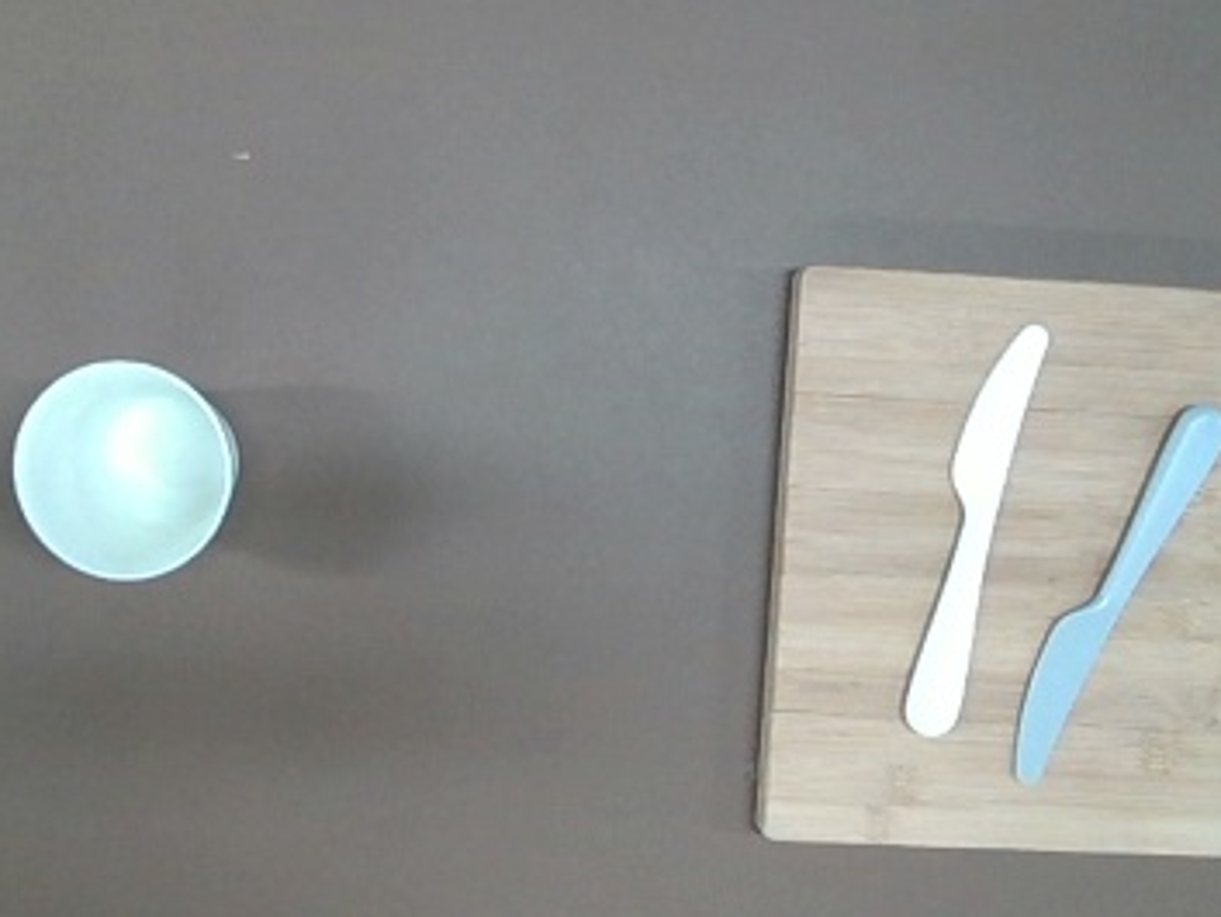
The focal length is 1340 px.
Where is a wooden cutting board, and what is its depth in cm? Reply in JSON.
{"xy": [1208, 745], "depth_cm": 56.2}
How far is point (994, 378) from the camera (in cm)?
54.7
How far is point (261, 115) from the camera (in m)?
0.539
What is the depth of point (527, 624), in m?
0.558
